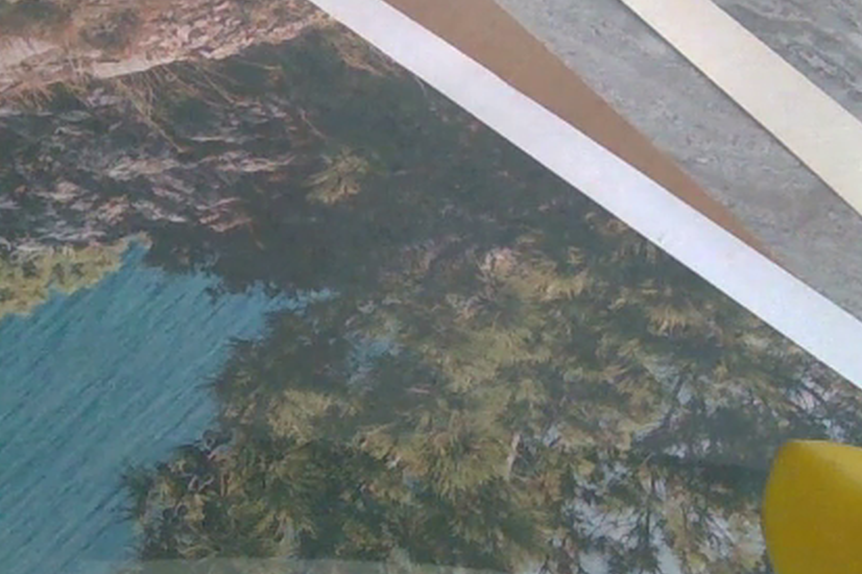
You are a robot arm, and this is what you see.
> How far are you from the turquoise sea? Measure from the fingertips. No need to be exact. Tell me briefly.
10 cm.
